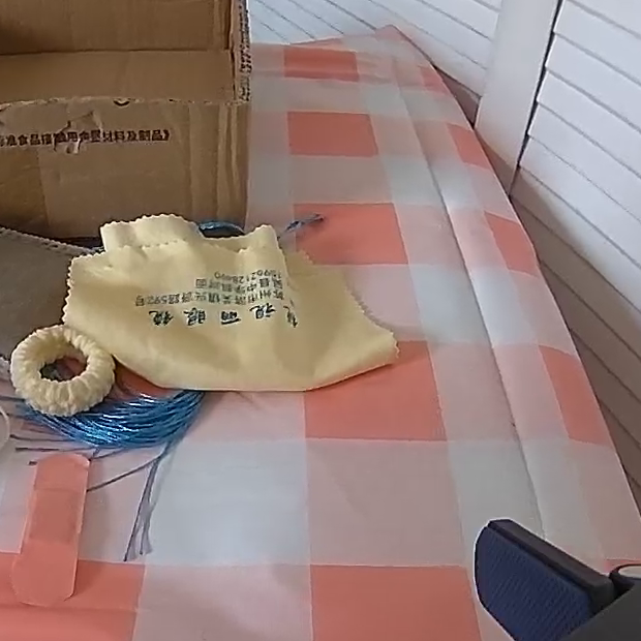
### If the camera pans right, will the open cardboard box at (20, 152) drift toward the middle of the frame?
No.

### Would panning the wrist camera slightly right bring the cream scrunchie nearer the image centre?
No.

